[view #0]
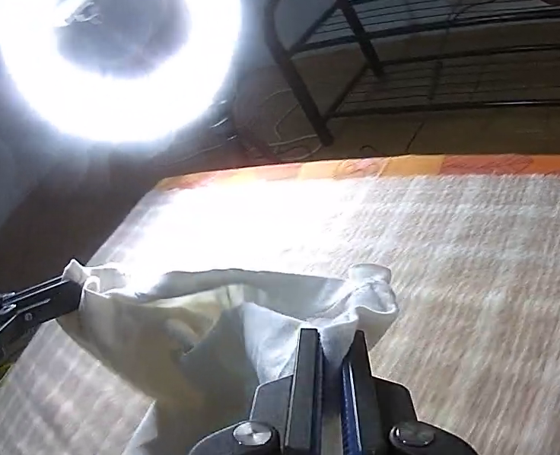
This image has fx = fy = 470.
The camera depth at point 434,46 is 44 in.
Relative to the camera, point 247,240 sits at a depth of 16 in.
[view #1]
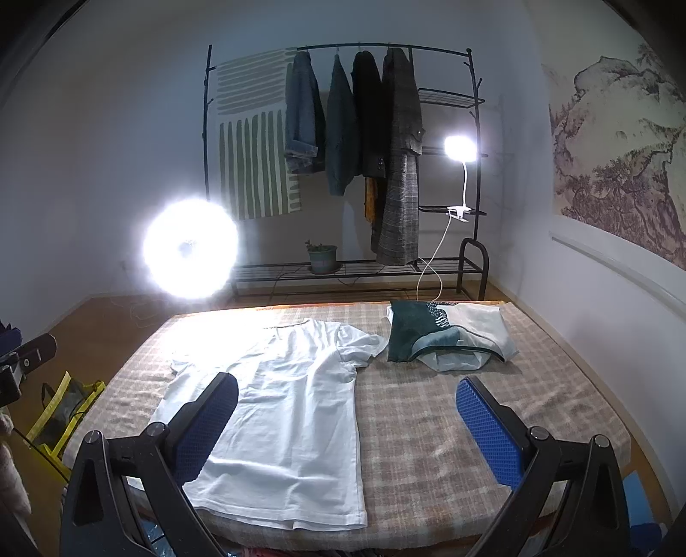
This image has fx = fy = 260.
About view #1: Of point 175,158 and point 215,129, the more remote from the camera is point 175,158.
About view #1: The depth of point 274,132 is 40 in.
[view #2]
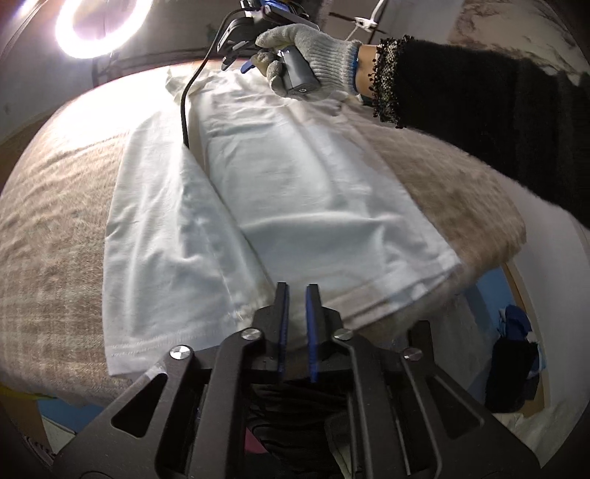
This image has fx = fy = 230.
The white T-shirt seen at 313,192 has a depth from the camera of 8 in.
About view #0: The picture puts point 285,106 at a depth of 51 in.
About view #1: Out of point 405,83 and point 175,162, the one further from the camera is point 175,162.
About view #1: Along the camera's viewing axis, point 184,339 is 25 in out.
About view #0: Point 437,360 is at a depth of 9 in.
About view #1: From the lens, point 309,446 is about 13 in away.
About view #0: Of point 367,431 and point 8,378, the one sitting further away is point 8,378.
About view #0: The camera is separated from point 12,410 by 17 in.
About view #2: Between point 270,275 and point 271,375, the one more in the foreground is point 271,375.
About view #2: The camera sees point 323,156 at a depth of 9 in.
